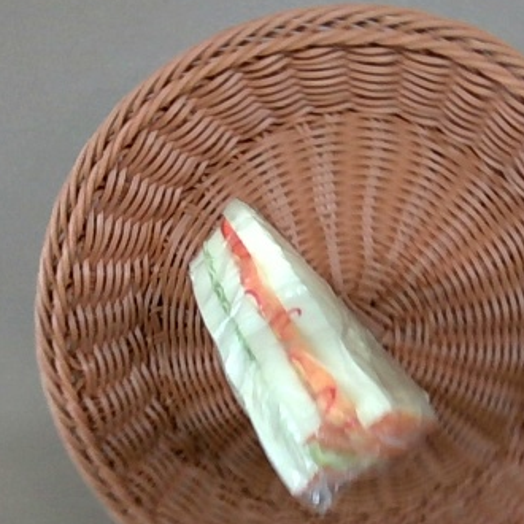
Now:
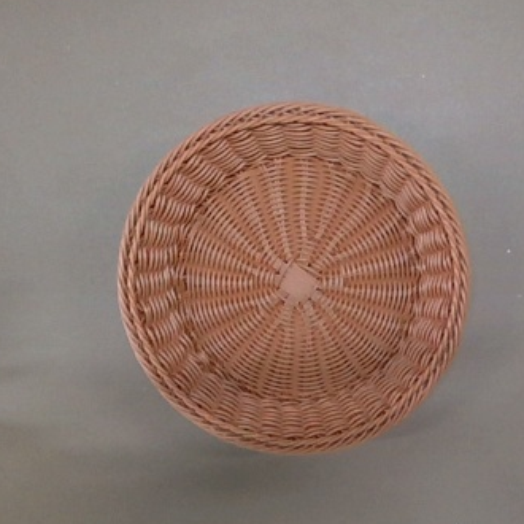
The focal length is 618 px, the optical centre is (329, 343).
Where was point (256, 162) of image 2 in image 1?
[293, 119]
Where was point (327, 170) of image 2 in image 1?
[417, 141]
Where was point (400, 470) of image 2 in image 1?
out of view
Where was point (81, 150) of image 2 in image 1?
out of view
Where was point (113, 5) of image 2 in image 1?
out of view
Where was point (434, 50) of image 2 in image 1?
out of view
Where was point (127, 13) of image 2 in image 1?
out of view
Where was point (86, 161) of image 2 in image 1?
[3, 101]
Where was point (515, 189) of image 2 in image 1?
out of view
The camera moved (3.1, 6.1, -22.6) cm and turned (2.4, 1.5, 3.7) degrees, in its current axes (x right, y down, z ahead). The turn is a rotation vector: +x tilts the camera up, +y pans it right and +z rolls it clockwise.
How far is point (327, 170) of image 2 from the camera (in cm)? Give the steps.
Same point in image 1: (417, 141)
Lens distortion: small
Without the rotation = (417, 141) rotated by (-2.4, -1.5, -3.7) degrees = (387, 165)
Parallax in x = 387 - 327 = 60 px
Pixels from centre = 387 - 329 = 58 px
Depth = (focal length × move right - pixels from centre × move ahead) / parallax = (618 × 3.1 - 58 × (-22.6)) / 60 = (1915.8 - (-1310.8)) / 60 = 3226.6 / 60 = 53.8 cm
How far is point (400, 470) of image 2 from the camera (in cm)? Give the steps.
Same point in image 1: out of view, so can't triangulate
Estimated depth ≈ 60.5 cm
